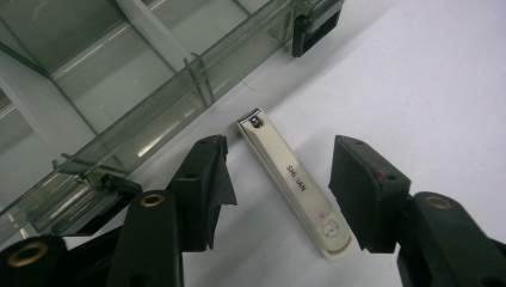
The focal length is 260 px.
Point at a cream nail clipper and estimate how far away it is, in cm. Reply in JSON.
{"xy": [292, 184], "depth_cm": 10.4}
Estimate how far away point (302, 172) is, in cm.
10.5
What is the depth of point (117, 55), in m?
0.13
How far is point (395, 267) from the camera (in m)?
0.11
